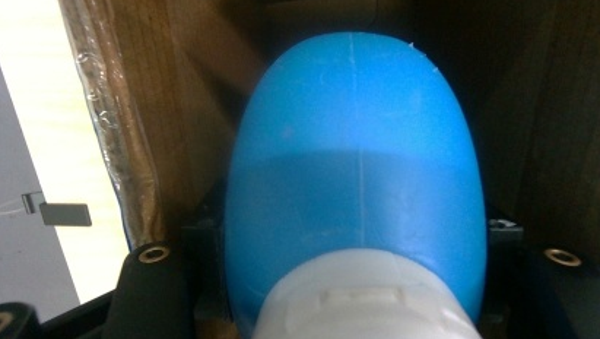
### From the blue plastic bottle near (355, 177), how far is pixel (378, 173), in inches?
0.2 inches.

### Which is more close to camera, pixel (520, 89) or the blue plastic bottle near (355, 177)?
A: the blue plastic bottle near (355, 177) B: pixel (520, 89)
A

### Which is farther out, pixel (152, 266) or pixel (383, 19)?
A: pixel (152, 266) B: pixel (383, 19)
B

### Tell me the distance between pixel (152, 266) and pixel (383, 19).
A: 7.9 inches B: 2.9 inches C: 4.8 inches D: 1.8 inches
A

